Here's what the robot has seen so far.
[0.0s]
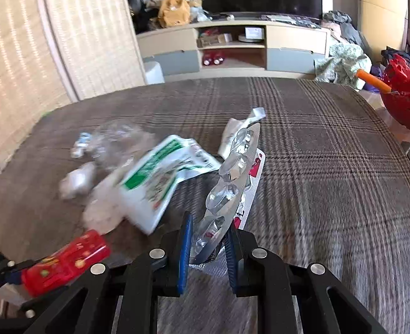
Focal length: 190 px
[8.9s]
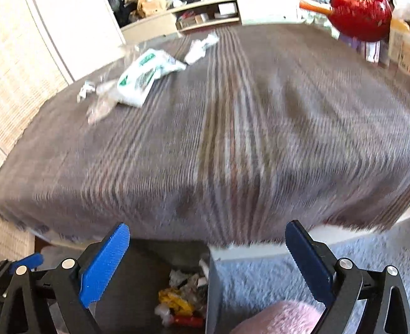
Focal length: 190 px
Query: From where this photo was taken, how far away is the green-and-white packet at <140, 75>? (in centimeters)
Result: Approximately 25cm
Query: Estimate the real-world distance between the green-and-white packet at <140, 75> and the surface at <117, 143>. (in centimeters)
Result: Approximately 12cm
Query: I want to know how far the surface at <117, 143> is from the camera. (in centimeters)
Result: Approximately 20cm
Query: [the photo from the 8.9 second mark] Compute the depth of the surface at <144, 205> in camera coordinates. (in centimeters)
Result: Approximately 16cm
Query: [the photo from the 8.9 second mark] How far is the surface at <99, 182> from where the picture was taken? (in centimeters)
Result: Approximately 17cm
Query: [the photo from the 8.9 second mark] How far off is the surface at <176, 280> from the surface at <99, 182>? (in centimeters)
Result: Approximately 36cm
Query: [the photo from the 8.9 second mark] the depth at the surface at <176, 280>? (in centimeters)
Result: Approximately 41cm
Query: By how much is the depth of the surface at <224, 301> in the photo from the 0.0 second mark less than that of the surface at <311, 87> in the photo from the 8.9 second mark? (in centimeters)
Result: 5cm
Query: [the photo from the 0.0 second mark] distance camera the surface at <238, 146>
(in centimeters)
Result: Approximately 14cm
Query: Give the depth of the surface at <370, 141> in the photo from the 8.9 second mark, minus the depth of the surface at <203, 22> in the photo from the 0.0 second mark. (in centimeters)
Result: -100cm
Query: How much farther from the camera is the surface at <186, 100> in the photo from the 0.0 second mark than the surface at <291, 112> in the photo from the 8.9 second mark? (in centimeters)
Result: 21cm
